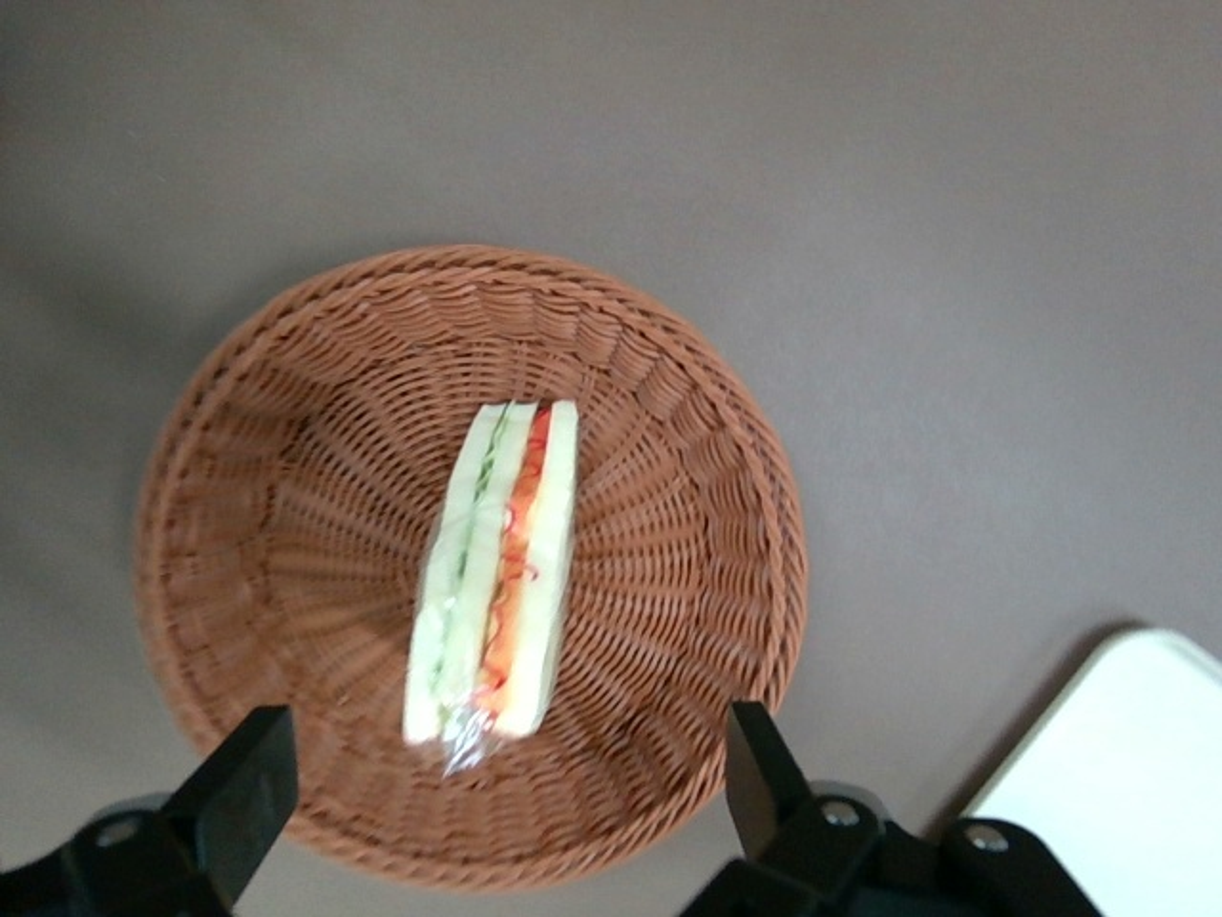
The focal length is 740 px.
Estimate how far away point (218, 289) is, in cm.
35.3
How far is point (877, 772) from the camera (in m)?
0.399
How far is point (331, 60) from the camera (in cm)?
34.0
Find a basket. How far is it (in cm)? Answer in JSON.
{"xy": [294, 486], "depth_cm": 35.9}
